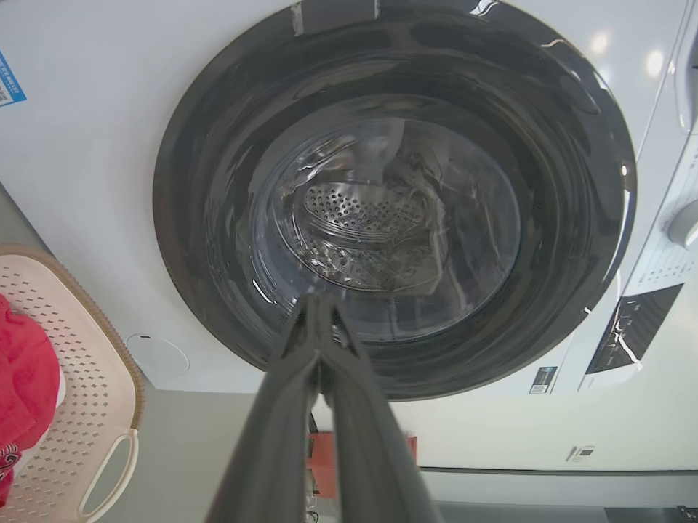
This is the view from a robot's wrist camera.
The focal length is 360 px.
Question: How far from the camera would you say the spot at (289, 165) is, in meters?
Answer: Around 0.36 meters.

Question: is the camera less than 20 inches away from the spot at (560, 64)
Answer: Yes

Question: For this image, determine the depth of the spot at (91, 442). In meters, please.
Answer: It's roughly 0.43 meters from the lens.

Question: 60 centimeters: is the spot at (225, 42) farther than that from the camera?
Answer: No

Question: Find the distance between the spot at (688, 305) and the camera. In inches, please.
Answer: The camera is 18 inches from the spot at (688, 305).

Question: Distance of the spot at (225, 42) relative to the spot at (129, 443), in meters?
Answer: Best guess: 0.50 meters.

